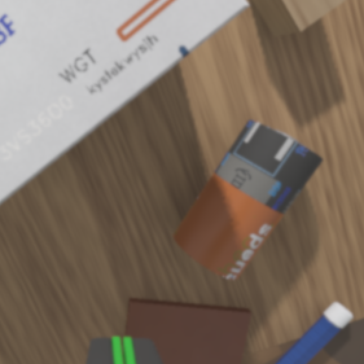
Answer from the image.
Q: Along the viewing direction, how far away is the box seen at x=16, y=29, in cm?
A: Somewhere near 8.3 cm.
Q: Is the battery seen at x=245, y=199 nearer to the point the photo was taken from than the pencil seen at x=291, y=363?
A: yes
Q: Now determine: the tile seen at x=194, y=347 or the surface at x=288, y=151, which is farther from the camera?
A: The tile seen at x=194, y=347, by depth.
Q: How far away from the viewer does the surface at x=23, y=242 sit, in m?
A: 0.190 m from the camera.
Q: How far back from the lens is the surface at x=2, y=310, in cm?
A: I'd estimate 19.6 cm.
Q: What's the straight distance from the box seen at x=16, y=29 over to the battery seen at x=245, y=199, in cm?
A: About 11.4 cm apart.
